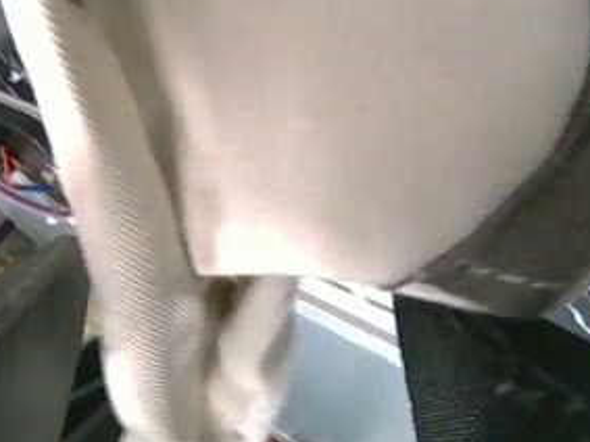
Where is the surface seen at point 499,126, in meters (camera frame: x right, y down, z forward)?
(0.023, -0.011, 0.093)

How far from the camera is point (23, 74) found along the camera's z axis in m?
0.384

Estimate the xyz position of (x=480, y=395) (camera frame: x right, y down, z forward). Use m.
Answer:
(0.022, 0.020, 0.099)

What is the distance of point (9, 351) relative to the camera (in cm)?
10.0

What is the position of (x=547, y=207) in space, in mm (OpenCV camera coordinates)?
(30, -2, 99)

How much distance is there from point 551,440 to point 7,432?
0.207ft

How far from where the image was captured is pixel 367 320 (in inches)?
13.93

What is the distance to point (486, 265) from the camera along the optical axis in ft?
0.334

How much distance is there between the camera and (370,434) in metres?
0.570

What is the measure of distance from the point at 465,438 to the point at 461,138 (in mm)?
38

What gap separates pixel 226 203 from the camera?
10.9 centimetres

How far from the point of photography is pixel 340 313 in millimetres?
368

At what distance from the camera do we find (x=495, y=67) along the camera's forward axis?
0.298 ft

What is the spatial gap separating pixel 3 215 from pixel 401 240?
0.824 meters

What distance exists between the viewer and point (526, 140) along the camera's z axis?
9.3 centimetres
